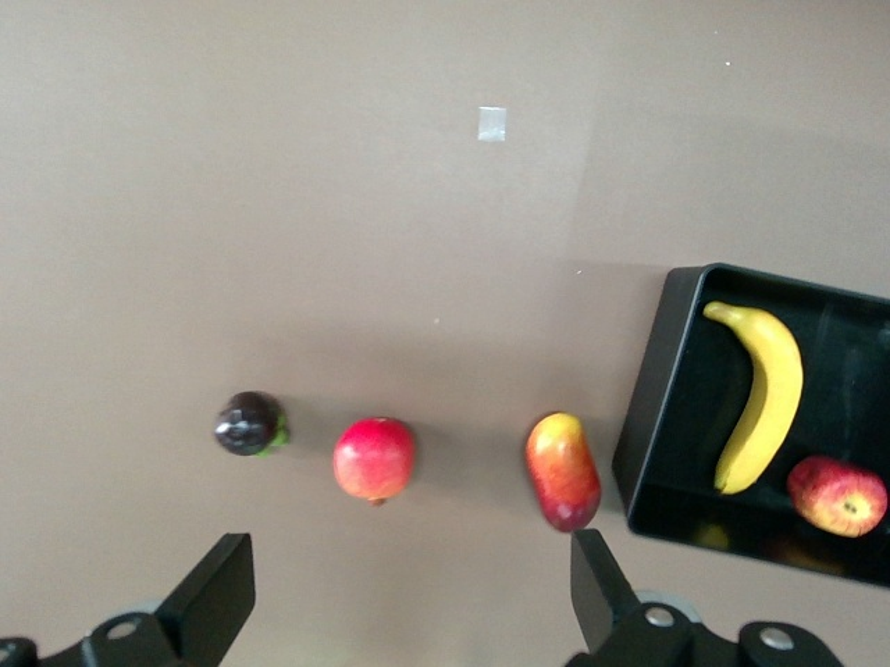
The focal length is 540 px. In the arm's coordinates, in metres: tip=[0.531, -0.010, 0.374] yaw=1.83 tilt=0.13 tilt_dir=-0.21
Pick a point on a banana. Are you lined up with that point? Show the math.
Banana: at (773, 399)
Going straight down, the gripper lands at: (461, 323)
Gap right in the picture: about 0.287 m
Gap up in the picture: about -0.066 m
Picture right, in the arm's axes = (cos(yaw), sin(yaw)) = (cos(1.83), sin(1.83)) = (-0.256, 0.967)
Picture up, in the arm's axes = (-sin(yaw), cos(yaw)) = (-0.967, -0.256)
Move = gap right * picture right + gap up * picture up = 0.287 * (-0.256, 0.967) + (-0.066) * (-0.967, -0.256) = (-0.010, 0.294) m
New position = tip + move = (0.531, -0.010) + (-0.010, 0.294) = (0.521, 0.284) m
Length of the move = sqrt((-0.010)^2 + 0.294^2) = 0.294 m
Lined up (within 0.02 m)? 0.294 >= 0.02, so no
